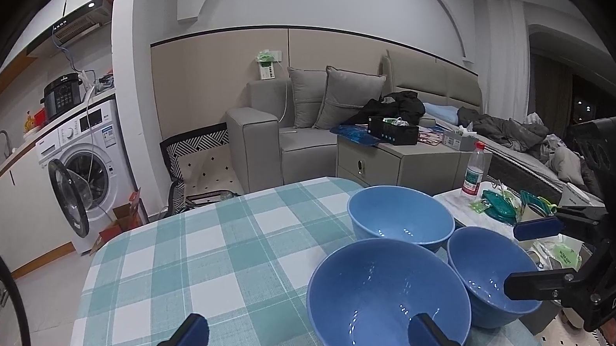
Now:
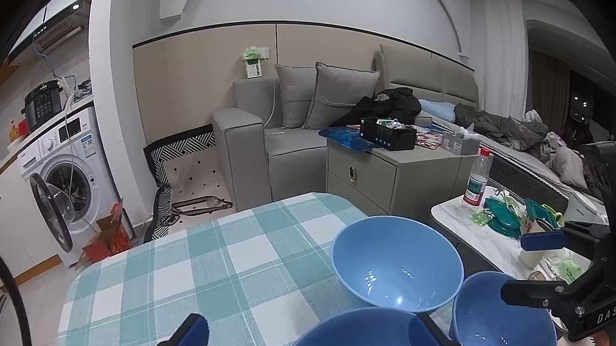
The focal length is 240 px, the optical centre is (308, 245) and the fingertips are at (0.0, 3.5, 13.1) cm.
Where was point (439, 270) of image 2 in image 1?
[437, 227]
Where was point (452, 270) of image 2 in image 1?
[446, 224]
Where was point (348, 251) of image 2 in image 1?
[361, 210]
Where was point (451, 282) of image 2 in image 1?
[446, 230]
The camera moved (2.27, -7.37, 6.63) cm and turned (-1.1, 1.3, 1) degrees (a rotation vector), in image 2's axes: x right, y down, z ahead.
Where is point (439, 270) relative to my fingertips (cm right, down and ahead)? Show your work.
In image 1: (437, 227)
Lens distortion: too large to triangulate
Depth ≈ 29.0 cm
Right of the camera ≈ 17.8 cm
Down from the camera ≈ 3.4 cm
From the fingertips = (right, down, depth) − fingertips = (17.8, 3.4, 29.0) − (0.0, 3.5, 13.1) = (17.8, -0.1, 15.9) cm
Between the fingers? no
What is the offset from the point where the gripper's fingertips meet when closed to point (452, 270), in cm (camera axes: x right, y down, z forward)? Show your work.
In image 1: (446, 224)
Lens distortion: too large to triangulate
Depth ≈ 26.6 cm
Right of the camera ≈ 18.3 cm
Down from the camera ≈ 3.2 cm
From the fingertips = (right, down, depth) − fingertips = (18.3, 3.2, 26.6) − (0.0, 3.5, 13.1) = (18.3, -0.3, 13.5) cm
Between the fingers? no
